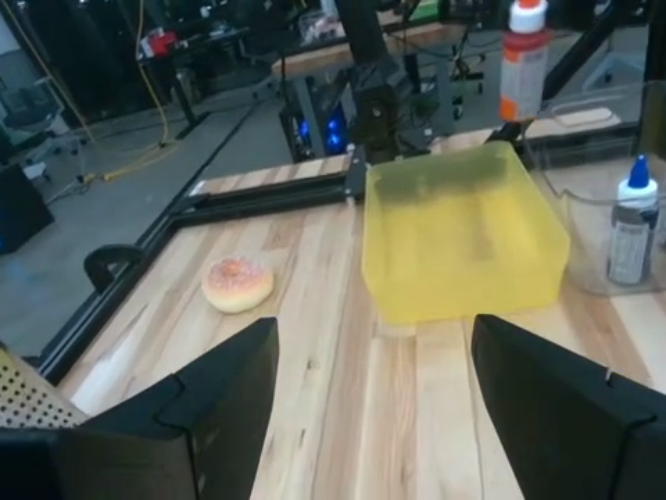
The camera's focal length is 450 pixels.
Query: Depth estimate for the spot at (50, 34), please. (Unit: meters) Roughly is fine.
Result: Roughly 4.5 m from the viewpoint.
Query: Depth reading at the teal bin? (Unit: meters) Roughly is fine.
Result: This photo doesn't show any teal bin.
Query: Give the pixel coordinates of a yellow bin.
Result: (462, 243)
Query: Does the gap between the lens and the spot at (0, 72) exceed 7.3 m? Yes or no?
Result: no
